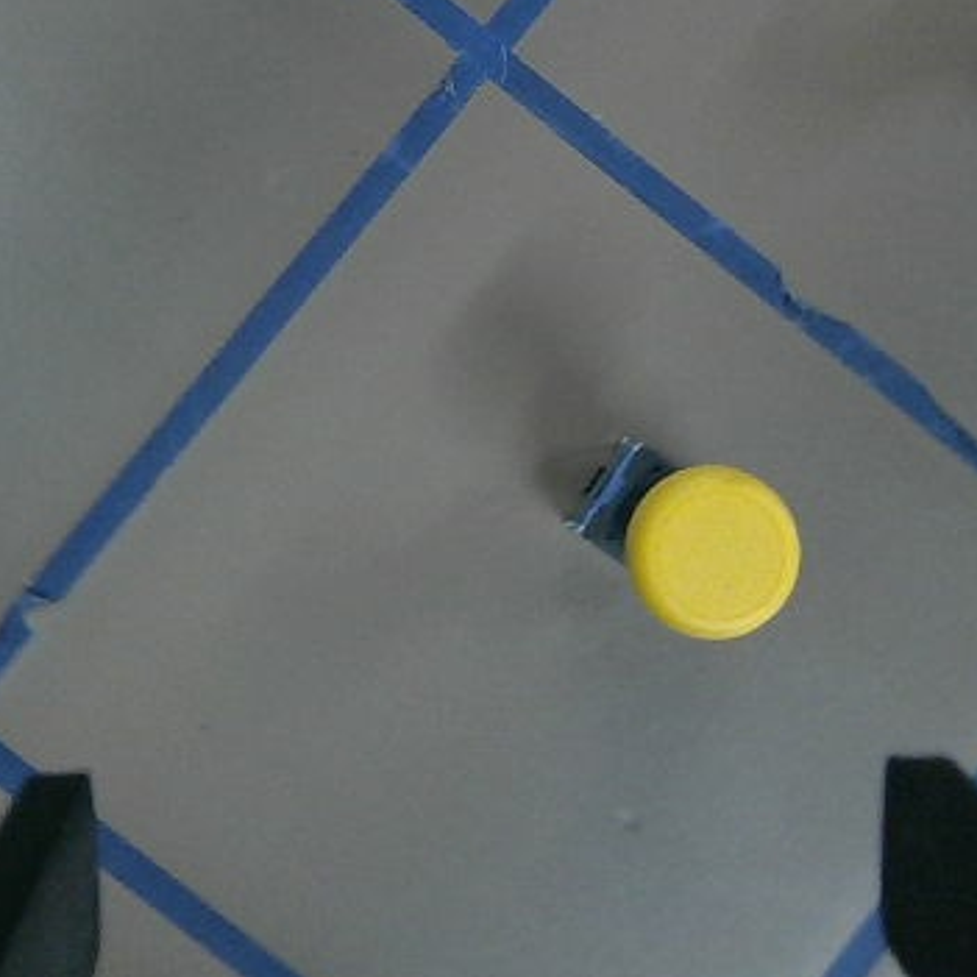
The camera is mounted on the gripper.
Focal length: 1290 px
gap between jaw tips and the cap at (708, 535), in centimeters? About 14.3 cm.
